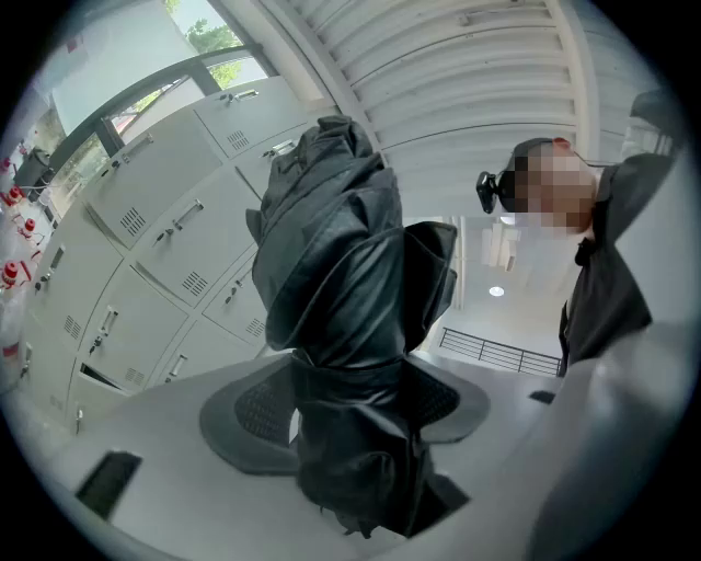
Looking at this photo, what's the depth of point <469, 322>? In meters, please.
5.419 meters
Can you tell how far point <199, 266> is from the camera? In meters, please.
0.439 meters
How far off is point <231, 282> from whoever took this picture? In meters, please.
0.531 meters
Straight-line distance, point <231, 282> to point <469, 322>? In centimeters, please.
724.9 centimeters
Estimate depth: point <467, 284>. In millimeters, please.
5412 millimeters
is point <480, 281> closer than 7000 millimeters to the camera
yes
